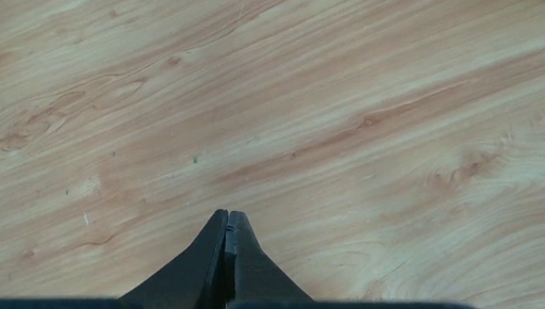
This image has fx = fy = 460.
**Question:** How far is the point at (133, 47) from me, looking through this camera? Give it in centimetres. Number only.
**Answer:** 37.4

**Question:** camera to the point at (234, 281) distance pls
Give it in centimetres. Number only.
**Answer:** 8.8

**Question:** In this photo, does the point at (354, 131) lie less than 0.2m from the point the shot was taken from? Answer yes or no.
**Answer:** No.

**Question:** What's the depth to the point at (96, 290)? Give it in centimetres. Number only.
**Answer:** 30.5

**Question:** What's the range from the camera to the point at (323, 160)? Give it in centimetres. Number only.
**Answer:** 30.8

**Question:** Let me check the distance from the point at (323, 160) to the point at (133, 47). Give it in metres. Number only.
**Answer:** 0.187

